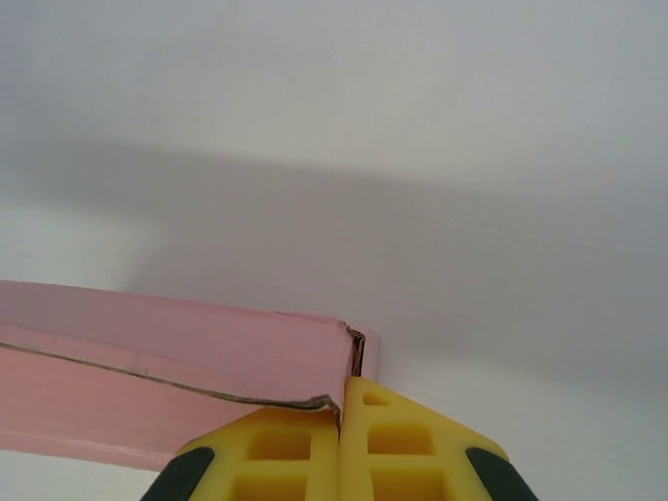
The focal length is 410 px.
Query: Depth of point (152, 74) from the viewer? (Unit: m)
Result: Roughly 0.271 m from the viewpoint.
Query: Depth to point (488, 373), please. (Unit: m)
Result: Point (488, 373) sits about 0.183 m away.
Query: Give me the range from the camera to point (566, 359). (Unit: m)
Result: Depth: 0.178 m.
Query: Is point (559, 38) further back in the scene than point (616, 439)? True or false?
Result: true
